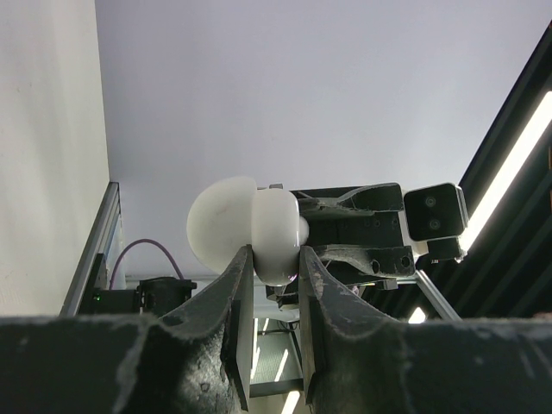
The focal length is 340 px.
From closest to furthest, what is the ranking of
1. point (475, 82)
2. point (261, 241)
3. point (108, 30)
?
1. point (261, 241)
2. point (108, 30)
3. point (475, 82)

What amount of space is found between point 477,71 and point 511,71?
3.88 inches

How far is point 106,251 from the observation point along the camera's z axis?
60.6cm

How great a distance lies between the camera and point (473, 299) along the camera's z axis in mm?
1998

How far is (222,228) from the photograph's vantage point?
5.95 inches

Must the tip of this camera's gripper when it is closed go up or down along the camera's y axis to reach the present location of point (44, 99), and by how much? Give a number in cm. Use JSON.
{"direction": "up", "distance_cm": 12.2}

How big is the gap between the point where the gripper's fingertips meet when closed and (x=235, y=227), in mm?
21

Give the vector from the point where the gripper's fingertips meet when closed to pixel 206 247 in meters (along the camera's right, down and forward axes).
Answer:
(-0.031, -0.001, 0.003)

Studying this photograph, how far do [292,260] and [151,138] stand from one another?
63.8cm

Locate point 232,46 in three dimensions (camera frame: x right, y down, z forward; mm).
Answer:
(-92, -300, 627)

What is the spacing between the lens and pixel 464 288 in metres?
2.092

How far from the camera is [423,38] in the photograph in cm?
70.1

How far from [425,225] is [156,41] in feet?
1.844

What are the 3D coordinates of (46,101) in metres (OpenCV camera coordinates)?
(-0.231, -0.103, 0.327)

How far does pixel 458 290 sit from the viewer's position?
2.141 metres

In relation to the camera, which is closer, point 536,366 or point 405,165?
point 536,366

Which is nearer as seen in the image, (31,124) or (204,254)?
(204,254)

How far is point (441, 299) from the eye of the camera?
1.102 m

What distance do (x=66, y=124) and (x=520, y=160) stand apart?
213.2cm

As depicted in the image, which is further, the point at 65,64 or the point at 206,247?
the point at 65,64

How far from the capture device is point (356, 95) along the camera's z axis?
0.742 meters

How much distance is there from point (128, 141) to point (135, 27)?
21.6 centimetres

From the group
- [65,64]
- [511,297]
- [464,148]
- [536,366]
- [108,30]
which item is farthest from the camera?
[511,297]

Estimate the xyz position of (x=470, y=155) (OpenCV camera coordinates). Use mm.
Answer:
(521, -140, 921)

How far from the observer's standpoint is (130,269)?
86.9 centimetres

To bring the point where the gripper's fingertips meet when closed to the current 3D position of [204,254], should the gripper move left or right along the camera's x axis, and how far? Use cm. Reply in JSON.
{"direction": "left", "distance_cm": 3.2}

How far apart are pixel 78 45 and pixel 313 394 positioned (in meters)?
0.503
